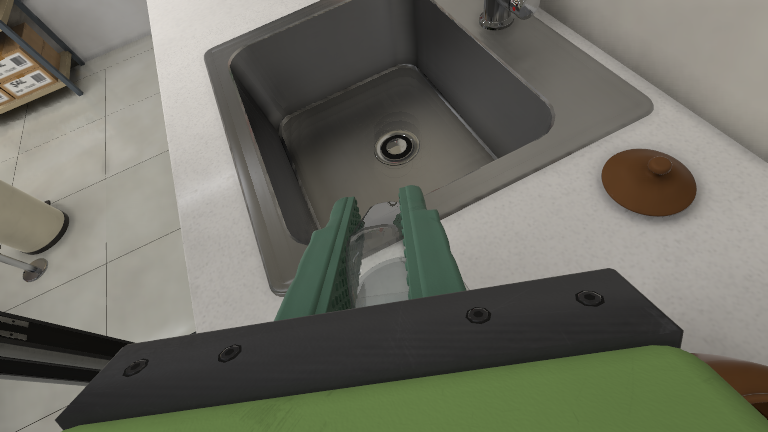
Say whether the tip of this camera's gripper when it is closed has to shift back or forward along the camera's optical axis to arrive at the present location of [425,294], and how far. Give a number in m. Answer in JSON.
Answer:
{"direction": "back", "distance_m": 0.093}

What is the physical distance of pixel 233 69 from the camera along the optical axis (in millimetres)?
633

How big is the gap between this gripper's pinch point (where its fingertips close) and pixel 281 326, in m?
0.115

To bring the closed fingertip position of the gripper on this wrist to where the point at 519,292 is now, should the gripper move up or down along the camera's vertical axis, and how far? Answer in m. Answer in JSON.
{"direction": "down", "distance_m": 0.017}

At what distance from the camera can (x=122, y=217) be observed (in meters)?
1.735

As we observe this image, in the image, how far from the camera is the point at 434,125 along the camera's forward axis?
0.695m

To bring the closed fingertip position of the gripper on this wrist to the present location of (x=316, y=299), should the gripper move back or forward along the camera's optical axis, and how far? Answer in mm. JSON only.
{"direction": "back", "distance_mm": 85}

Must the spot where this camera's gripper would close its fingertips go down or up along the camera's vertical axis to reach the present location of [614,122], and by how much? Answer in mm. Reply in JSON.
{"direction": "up", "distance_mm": 110}

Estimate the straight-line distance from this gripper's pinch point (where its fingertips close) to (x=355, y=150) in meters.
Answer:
0.531

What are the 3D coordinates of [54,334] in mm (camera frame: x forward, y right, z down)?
(723, -685, 246)

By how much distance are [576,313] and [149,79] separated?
9.547 ft

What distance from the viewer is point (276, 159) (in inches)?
23.31

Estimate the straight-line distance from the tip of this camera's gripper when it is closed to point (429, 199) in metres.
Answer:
0.231

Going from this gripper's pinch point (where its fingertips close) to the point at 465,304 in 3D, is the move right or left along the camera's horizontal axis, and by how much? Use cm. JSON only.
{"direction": "right", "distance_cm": 1.8}

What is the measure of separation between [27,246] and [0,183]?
12.36 inches

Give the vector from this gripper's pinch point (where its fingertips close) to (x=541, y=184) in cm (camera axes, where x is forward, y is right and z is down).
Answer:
(21.0, 18.1, -3.4)

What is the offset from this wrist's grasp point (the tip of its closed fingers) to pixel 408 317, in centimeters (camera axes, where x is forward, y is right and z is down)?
(-11.6, 0.6, 2.2)

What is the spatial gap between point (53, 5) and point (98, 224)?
1685 mm

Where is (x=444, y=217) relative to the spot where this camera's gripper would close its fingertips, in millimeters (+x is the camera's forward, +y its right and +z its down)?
(210, 70, 4)

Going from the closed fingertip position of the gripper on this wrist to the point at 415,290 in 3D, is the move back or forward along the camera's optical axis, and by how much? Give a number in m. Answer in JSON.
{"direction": "back", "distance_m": 0.089}
